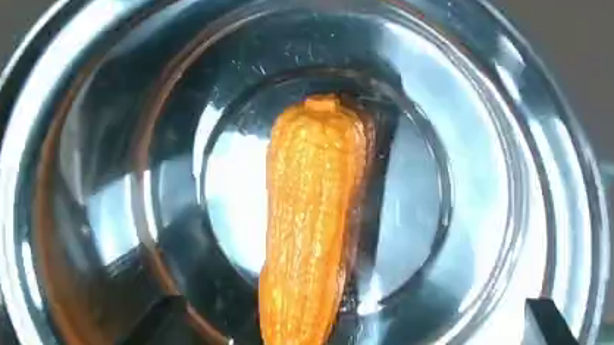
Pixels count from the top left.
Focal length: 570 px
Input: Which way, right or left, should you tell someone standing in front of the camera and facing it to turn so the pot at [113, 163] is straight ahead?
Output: right
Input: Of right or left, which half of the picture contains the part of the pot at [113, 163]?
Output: left
